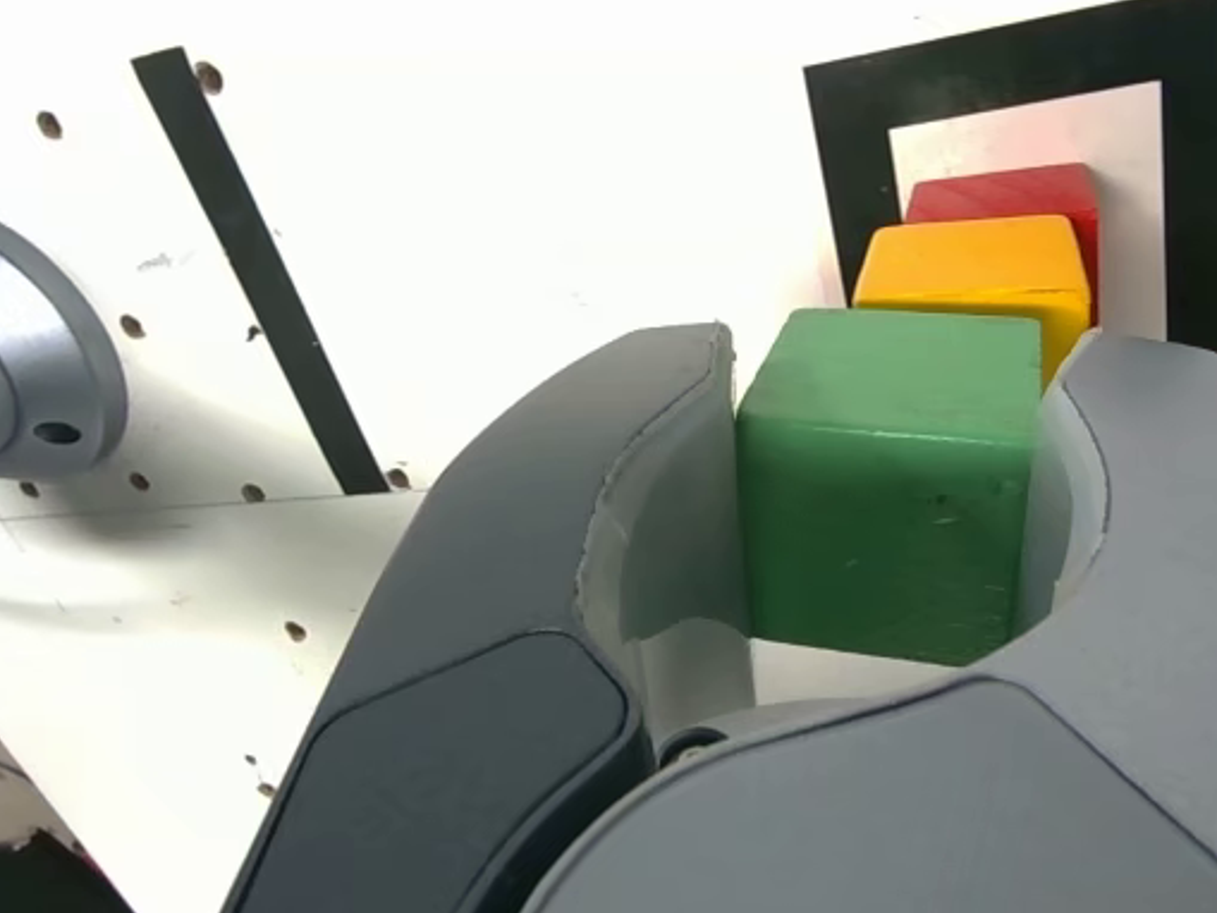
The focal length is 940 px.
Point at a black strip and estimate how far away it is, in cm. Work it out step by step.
Location: (166, 72)
Edges: (155, 52), (362, 491)
Apparent size = √((362 - 155)² + (491 - 52)²) = 485 px
Physical size ≈ 14.8 cm
Distance from the camera = focal length · physical size / apparent size = 940 · 14.8 / 485 = 28.7 cm
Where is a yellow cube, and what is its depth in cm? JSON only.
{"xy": [971, 264], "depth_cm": 16.9}
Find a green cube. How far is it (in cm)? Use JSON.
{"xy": [931, 531], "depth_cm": 11.4}
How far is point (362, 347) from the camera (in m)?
0.298
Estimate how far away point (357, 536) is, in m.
0.340
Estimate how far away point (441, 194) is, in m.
0.264
